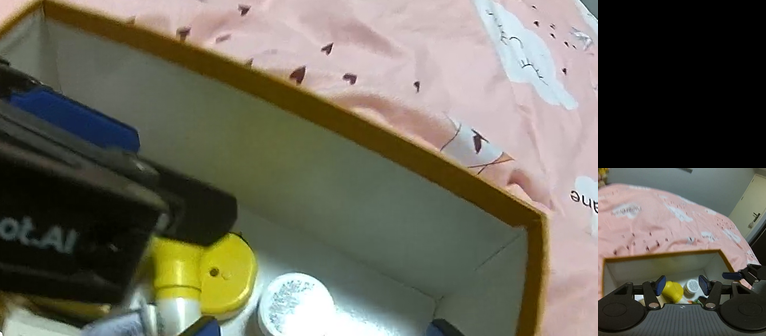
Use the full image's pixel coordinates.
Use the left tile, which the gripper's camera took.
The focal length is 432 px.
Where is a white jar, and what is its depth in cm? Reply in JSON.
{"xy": [295, 311], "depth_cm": 21.6}
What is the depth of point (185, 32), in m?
0.291
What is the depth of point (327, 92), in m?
0.279
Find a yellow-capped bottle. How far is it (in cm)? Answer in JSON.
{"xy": [218, 277], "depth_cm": 22.4}
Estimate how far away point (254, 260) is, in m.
0.238
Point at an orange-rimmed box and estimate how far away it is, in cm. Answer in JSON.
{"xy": [532, 274], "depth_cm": 17.1}
